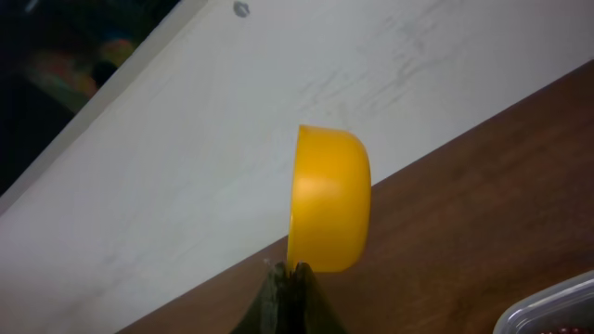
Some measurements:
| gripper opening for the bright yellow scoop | 30 mm |
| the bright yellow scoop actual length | 54 mm |
